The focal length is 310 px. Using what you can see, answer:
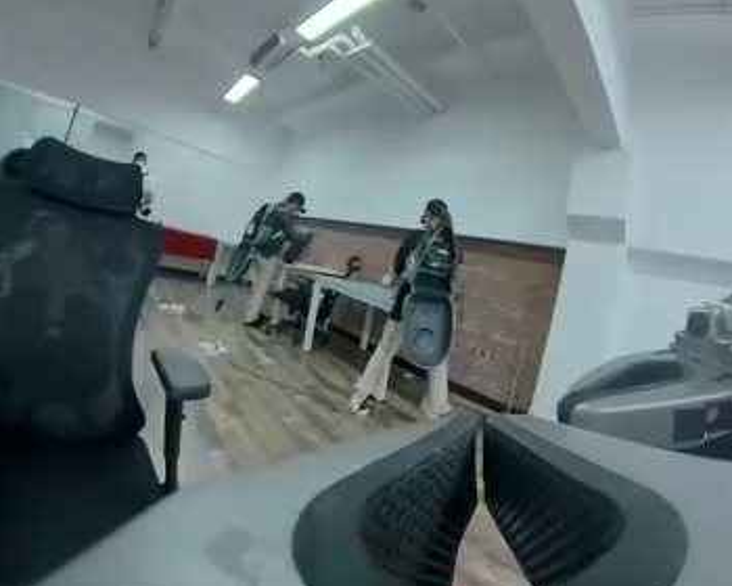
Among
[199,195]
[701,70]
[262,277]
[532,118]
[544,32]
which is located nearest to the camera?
[544,32]

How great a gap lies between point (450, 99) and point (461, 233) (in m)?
1.576

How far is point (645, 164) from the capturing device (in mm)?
1464

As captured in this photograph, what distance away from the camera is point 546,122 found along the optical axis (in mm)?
2125

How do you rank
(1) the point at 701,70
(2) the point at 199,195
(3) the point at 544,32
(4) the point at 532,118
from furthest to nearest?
(2) the point at 199,195 > (4) the point at 532,118 > (1) the point at 701,70 > (3) the point at 544,32

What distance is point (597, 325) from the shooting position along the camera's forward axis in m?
1.684

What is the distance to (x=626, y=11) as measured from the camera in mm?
1170

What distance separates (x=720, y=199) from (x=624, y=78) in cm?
104.9

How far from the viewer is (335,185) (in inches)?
170.89

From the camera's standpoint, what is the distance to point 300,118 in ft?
17.092

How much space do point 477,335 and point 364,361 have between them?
1.201 metres

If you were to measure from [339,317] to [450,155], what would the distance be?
7.754ft

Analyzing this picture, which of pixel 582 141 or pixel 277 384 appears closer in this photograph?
pixel 582 141

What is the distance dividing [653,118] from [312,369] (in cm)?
335.0

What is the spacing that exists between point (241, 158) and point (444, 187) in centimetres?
416.9

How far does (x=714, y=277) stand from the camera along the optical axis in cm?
118.5

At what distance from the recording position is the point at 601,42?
943 millimetres

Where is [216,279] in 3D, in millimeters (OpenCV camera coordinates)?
(-2573, -201, 5598)

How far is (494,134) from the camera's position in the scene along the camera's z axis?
8.238 ft

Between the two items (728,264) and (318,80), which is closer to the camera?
(728,264)

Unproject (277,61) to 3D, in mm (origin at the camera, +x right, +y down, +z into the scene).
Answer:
(-1125, -2440, 3089)

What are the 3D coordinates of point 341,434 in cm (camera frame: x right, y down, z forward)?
(-16.6, 81.1, 184.0)
